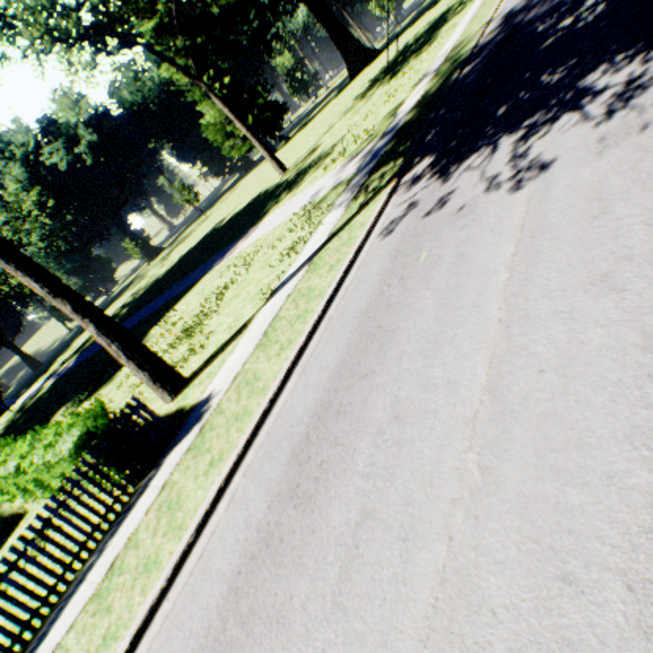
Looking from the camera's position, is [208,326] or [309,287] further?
[208,326]

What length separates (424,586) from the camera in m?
4.24

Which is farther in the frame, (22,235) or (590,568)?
(22,235)

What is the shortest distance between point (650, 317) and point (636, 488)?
5.56 ft

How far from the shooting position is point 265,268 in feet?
57.5

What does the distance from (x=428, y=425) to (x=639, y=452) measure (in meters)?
2.22

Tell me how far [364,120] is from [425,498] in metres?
26.3

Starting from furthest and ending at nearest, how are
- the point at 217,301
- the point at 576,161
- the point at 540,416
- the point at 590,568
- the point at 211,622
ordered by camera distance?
the point at 217,301
the point at 576,161
the point at 211,622
the point at 540,416
the point at 590,568

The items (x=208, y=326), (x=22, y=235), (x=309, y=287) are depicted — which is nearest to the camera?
(x=309, y=287)

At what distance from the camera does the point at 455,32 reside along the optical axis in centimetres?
2731

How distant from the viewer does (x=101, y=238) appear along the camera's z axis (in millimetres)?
76508

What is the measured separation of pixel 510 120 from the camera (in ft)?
35.5

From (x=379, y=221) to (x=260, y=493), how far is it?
24.4ft

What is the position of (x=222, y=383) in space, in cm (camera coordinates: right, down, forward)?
(-231, 122, 1135)

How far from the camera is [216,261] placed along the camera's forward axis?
27.5 m

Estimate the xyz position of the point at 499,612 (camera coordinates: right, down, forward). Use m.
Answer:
(1.22, 2.00, 3.66)

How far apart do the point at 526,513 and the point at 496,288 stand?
3.25 m

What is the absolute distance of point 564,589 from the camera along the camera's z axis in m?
3.46

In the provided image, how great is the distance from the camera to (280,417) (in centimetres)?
833

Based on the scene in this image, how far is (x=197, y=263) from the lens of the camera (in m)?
33.5

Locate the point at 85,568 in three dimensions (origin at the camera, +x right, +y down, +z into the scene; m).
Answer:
(-4.25, 4.24, 9.24)

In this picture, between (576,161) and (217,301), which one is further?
(217,301)

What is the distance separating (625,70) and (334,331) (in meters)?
6.93
